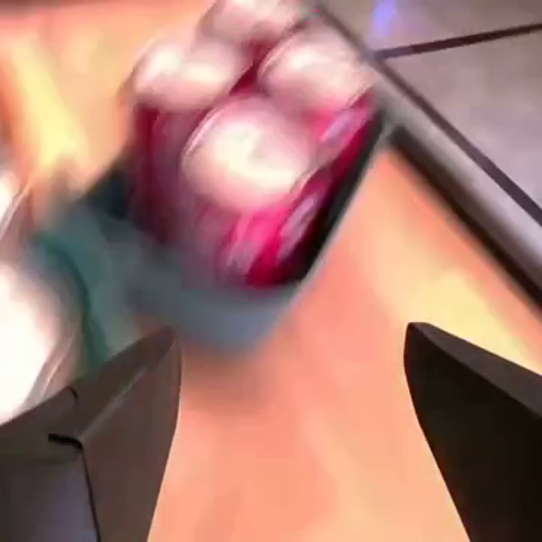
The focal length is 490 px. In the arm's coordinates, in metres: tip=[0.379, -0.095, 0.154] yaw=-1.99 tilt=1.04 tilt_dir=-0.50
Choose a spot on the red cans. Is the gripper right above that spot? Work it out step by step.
Red cans: at (253, 167)
Where the gripper would land: (225, 518)
Gap right in the image ≈ -0.006 m, after correcting for the viewing angle (in raw pixels, the point is right of the landing spot)
Gap up in the image ≈ 0.104 m
Image right, in the arm's axes = (cos(yaw), sin(yaw)) = (cos(-1.99), sin(-1.99)) = (-0.407, -0.913)
Image up, in the arm's axes = (-sin(yaw), cos(yaw)) = (0.913, -0.407)
Move = gap right × image right + gap up × image up = -0.006 × (-0.407, -0.913) + 0.104 × (0.913, -0.407) = (0.097, -0.037) m
Target = tip + move = (0.379, -0.095) + (0.097, -0.037) = (0.476, -0.132) m
Distance to move = √(0.097² + (-0.037)²) = 0.104 m
Lined up (within 0.02 m)? 0.104 ≥ 0.02, so no
